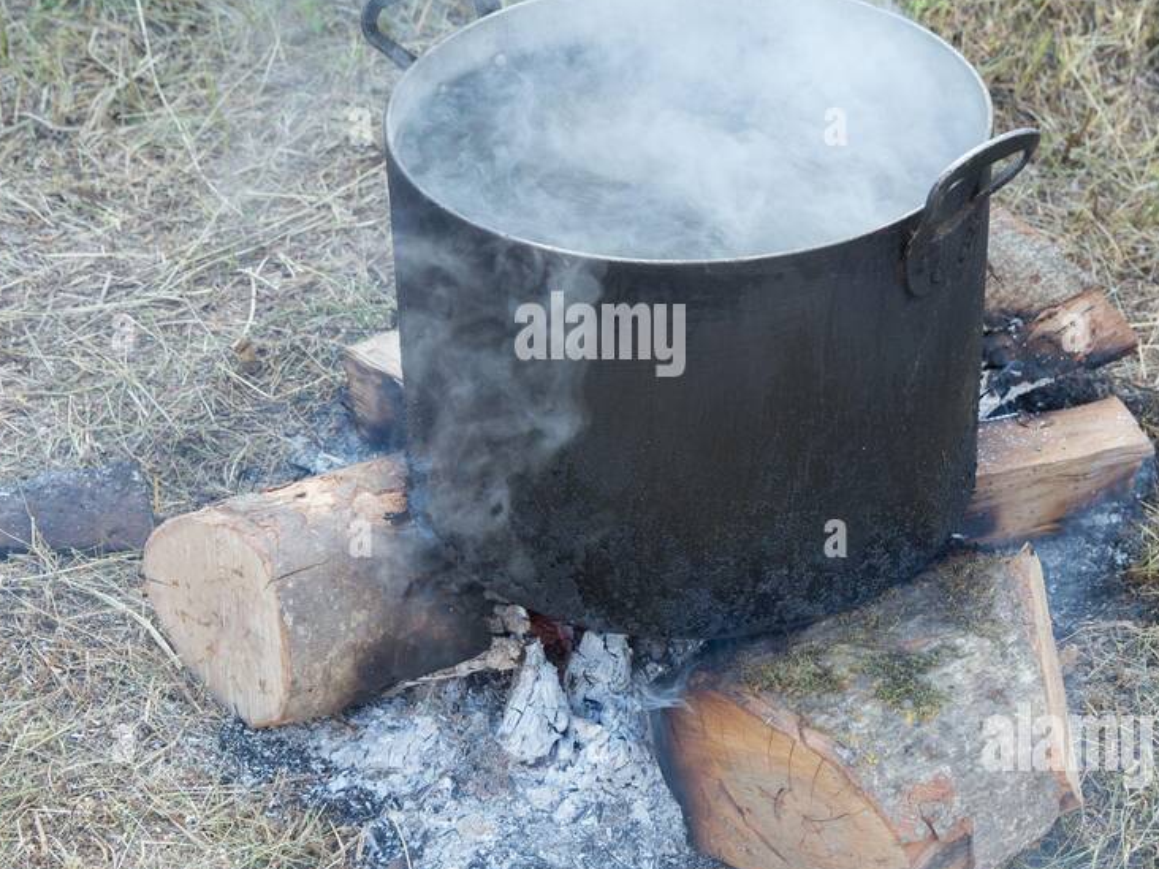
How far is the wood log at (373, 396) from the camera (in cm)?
343.0
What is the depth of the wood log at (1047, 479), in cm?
327.9
